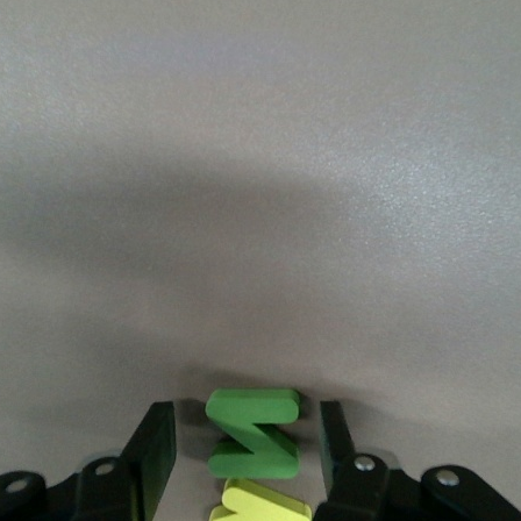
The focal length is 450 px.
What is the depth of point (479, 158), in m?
0.146
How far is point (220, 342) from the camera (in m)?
0.156
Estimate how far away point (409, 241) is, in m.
0.150
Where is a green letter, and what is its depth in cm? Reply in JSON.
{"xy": [254, 432], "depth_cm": 15.3}
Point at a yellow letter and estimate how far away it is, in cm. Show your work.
Position in the image: (256, 511)
Endpoints: (215, 507), (309, 507)
Span in pixels = 309 − 215 = 94 px
True span ≈ 3.4 cm
Distance = focal length × true span / span in pixels = 450 × 3.4 / 94 = 16.3 cm
